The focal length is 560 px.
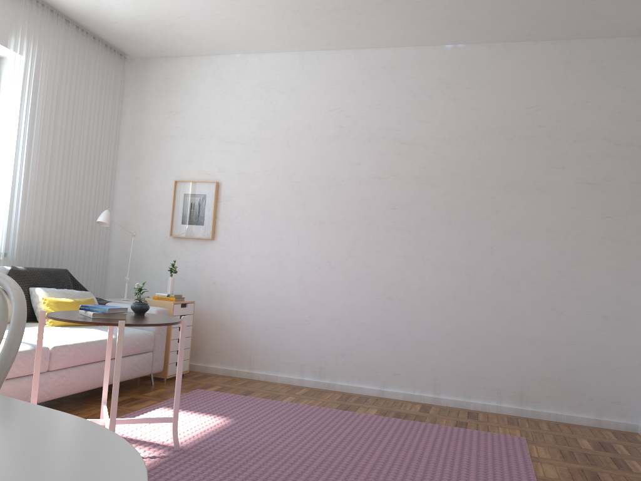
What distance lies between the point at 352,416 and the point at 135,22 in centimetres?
357

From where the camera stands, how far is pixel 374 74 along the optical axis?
4.71 meters

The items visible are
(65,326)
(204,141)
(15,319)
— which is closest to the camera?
(15,319)

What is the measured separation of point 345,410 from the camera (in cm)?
397

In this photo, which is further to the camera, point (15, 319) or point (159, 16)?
point (159, 16)

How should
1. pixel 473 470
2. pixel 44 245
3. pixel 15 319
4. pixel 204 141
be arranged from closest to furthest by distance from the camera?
1. pixel 15 319
2. pixel 473 470
3. pixel 44 245
4. pixel 204 141

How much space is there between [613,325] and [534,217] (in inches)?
38.3

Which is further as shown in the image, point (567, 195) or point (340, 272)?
point (340, 272)

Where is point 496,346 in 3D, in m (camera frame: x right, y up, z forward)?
(1.36, -0.75, 4.29)

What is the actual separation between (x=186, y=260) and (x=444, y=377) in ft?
8.18

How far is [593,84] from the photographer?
422 centimetres

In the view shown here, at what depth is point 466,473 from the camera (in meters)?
2.80

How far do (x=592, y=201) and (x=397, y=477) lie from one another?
2676 millimetres

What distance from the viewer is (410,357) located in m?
4.48

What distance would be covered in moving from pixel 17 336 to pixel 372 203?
3930 mm

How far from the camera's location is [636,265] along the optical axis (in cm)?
406

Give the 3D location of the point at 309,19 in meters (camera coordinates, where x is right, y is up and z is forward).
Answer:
(-0.08, 1.78, 4.28)

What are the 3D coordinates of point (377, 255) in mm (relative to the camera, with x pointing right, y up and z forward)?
(470, -47, 4605)

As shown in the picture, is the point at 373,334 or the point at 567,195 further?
the point at 373,334

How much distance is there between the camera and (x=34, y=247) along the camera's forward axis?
4.38m

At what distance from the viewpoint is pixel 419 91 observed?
181 inches

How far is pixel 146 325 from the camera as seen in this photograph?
2499 millimetres

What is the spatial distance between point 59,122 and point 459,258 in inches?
135
